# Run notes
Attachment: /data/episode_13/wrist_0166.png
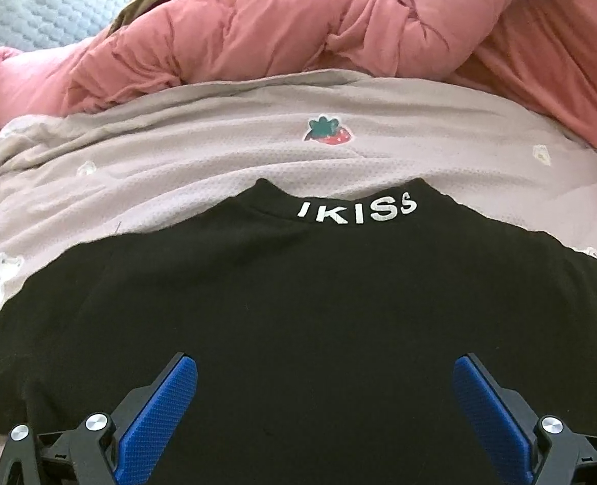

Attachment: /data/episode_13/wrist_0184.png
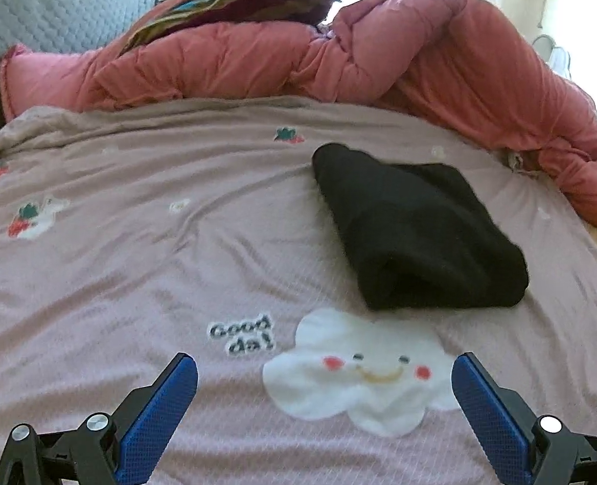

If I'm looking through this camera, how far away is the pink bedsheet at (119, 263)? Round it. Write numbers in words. Twenty-seven centimetres.
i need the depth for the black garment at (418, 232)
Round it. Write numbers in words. Twenty-five centimetres.
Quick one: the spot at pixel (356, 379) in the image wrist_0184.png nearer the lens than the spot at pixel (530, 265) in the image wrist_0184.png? Yes.
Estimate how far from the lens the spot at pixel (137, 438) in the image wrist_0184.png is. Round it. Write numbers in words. Six centimetres.
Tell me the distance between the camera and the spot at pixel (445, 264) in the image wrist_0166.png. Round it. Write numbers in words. Twenty centimetres.
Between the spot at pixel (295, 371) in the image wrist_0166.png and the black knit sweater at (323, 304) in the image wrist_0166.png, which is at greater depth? The black knit sweater at (323, 304) in the image wrist_0166.png.
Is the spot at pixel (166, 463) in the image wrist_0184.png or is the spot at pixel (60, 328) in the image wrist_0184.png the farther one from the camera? The spot at pixel (60, 328) in the image wrist_0184.png.
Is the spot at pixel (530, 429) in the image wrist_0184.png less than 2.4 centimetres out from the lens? No.
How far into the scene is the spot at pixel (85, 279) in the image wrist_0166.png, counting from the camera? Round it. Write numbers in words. Twenty centimetres.
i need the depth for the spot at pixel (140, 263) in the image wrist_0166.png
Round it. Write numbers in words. Twenty-one centimetres.
